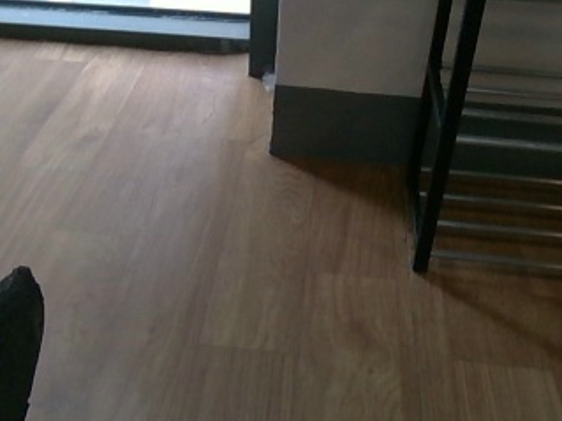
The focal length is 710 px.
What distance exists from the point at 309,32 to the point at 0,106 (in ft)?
1.73

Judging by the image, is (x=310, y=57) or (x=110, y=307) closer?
(x=110, y=307)

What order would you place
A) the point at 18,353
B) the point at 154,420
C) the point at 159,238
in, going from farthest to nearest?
the point at 159,238
the point at 154,420
the point at 18,353

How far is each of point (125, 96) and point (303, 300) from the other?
540 mm

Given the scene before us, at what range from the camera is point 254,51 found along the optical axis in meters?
1.26

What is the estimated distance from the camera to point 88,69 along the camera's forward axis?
1220mm

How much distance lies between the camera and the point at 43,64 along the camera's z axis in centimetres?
123.3

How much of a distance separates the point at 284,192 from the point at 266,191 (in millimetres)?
24

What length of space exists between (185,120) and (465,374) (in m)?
0.58

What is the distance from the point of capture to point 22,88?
1158 mm

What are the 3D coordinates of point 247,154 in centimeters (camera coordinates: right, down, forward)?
(-4.8, -8.2, 100.9)

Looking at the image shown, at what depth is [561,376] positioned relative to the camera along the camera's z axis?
2.354ft

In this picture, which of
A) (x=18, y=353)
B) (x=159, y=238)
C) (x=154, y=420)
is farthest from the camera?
(x=159, y=238)

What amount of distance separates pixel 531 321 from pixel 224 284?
333mm

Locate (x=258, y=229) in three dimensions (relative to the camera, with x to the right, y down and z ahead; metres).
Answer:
(-0.028, 0.023, 0.873)

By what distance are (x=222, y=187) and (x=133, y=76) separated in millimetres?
369

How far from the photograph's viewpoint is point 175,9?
58.41 inches

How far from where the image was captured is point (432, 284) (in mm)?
808

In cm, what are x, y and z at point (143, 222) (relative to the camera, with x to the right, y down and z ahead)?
(-17.2, 1.4, 88.0)

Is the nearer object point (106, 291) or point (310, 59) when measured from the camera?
point (106, 291)

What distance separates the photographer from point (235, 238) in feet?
2.82

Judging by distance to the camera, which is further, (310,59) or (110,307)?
(310,59)

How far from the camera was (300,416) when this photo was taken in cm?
67.3
